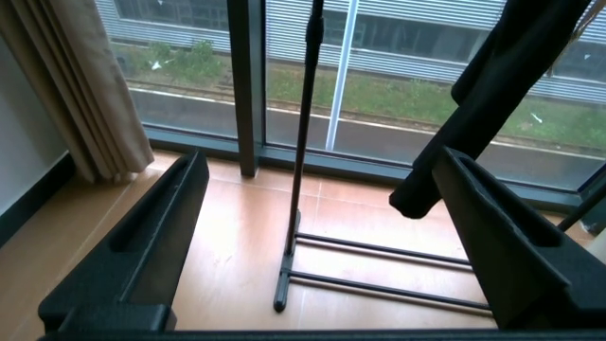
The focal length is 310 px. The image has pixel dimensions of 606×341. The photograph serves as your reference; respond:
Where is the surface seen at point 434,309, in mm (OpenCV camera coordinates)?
(466, 481, 1052)

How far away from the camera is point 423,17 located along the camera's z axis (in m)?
1.028

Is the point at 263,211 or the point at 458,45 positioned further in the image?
the point at 263,211

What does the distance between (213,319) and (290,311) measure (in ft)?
0.808

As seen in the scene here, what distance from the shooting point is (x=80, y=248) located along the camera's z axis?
1137mm

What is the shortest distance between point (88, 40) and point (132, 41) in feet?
0.701

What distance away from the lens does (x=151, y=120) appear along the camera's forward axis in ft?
4.833

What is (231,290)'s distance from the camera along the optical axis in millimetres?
1055

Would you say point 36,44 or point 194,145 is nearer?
point 36,44

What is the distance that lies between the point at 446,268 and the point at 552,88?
2.484ft

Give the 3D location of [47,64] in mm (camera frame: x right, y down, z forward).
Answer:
(-874, -364, 1069)

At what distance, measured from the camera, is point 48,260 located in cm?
109.2

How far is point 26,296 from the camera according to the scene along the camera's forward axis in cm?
99.3

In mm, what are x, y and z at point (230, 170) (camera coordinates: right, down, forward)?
(-336, 1, 1520)

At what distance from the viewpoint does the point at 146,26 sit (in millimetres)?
1197

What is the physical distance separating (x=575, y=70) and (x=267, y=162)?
122.3cm

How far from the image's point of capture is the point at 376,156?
1.399 meters

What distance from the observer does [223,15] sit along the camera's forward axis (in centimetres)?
113.0

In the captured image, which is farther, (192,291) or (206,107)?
(206,107)

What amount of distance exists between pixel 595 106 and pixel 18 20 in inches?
79.32

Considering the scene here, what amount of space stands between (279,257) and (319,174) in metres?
0.481
